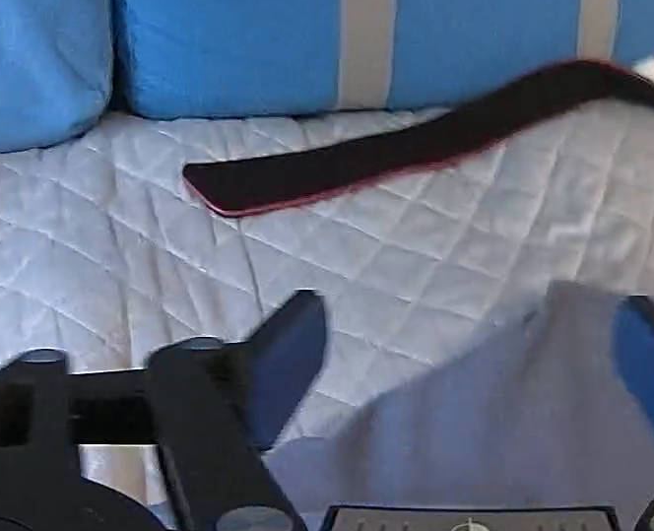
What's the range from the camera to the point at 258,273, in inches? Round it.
18 in
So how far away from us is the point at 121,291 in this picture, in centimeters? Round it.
42 cm
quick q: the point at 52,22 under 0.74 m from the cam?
Yep
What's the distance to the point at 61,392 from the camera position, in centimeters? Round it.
9 cm
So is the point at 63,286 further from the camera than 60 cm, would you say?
Nope
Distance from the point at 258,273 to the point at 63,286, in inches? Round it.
5 in
